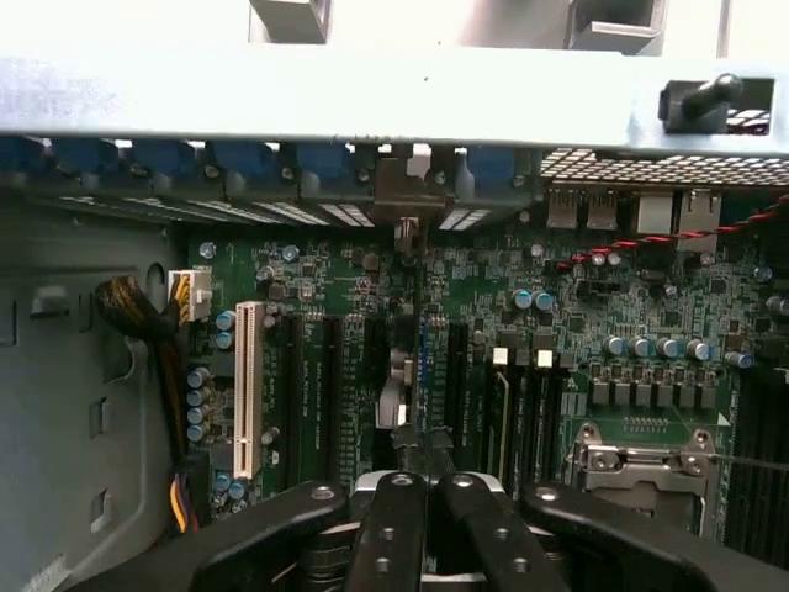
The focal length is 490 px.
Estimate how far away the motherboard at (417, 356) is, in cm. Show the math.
Actual span ≈ 27.5 cm
Edges: (190, 347), (741, 371)
Apparent span = √((741 - 190)² + (371 - 347)²) = 552 px
Depth = focal length × actual span / apparent span = 490 × 27.5 / 552 = 24.4 cm
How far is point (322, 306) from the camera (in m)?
0.242
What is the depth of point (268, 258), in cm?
24.1
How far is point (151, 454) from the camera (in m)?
0.230
